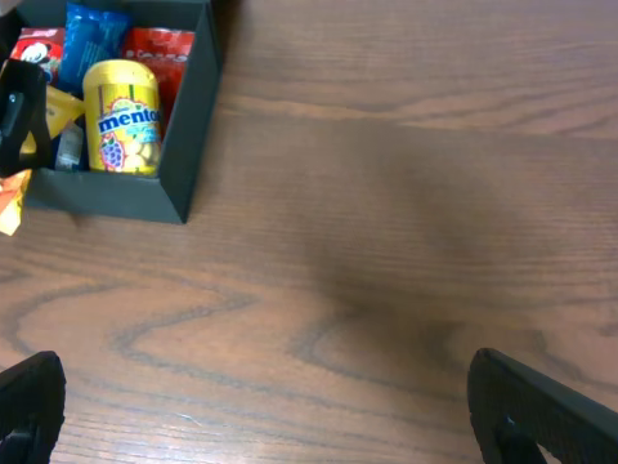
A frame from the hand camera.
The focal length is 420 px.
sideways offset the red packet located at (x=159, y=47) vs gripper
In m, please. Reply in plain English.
The side-to-side move that centers the gripper on the red packet located at (x=159, y=47) is 0.096 meters left.
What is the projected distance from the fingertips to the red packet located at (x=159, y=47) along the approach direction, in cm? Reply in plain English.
The forward offset of the red packet located at (x=159, y=47) from the gripper's fingertips along the gripper's pointing direction is 34.7 centimeters.
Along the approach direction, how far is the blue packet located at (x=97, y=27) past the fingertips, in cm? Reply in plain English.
The forward distance from the fingertips along the approach axis to the blue packet located at (x=97, y=27) is 33.3 centimeters.
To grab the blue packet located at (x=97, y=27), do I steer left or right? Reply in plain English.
The blue packet located at (x=97, y=27) is positioned to the gripper's left.
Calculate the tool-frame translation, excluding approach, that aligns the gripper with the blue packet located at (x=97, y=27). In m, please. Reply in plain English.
To center the blue packet located at (x=97, y=27) on the tool axis, the gripper moves 0.146 meters left and 0.082 meters up.
